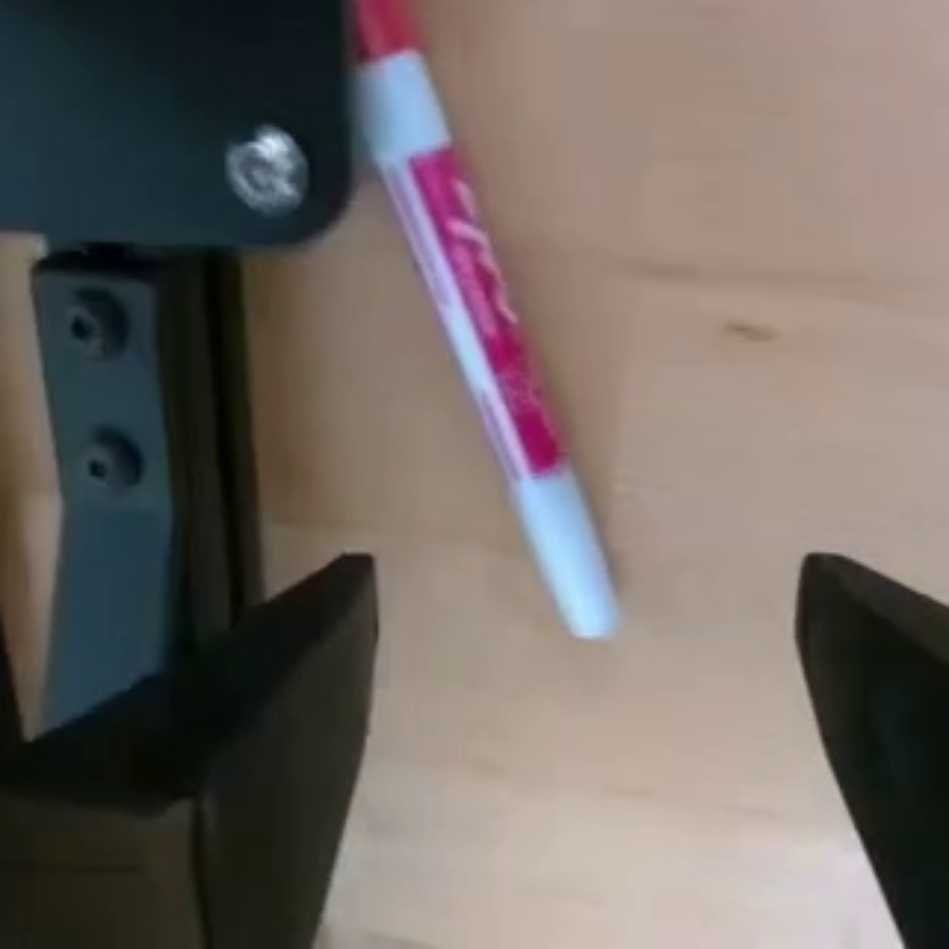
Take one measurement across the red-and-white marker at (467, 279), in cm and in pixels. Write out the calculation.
Physical size ≈ 1.1 cm
Endpoints: (430, 293), (497, 269)
Size in pixels = sqrt((497 - 430)^2 + (293 - 269)^2) = 71 px
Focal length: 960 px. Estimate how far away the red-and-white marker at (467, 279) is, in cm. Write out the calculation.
Distance from the camera = focal length * physical size / size in pixels = 960 * 1.1 / 71 = 14.9 cm
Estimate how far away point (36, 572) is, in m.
0.180
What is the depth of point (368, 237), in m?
0.148
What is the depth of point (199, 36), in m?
0.113
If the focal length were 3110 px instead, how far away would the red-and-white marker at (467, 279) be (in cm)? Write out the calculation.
Distance from the camera = focal length * physical size / size in pixels = 3110 * 1.1 / 71 = 48.2 cm
